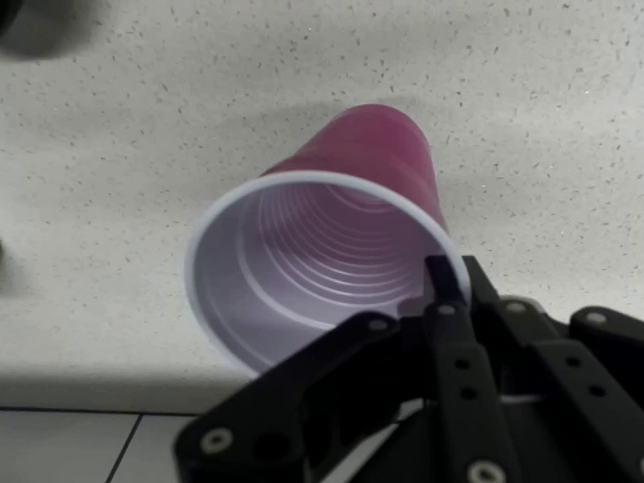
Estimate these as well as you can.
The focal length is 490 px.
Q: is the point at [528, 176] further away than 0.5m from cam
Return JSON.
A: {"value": false}
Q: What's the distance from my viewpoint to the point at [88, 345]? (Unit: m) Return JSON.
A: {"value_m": 0.495}
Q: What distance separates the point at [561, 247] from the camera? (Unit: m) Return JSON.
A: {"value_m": 0.320}
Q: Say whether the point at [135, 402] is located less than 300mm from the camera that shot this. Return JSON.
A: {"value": false}
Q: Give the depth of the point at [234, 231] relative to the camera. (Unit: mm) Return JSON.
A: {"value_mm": 185}
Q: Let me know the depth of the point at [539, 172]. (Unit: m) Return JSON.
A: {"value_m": 0.288}
